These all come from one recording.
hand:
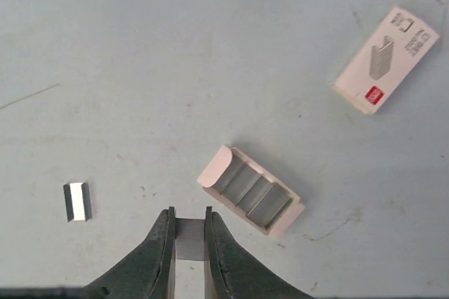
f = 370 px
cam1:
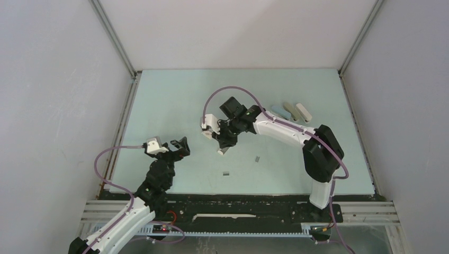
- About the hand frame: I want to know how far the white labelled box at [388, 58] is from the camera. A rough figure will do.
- 21 centimeters
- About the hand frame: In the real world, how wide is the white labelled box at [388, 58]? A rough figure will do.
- 3 centimeters
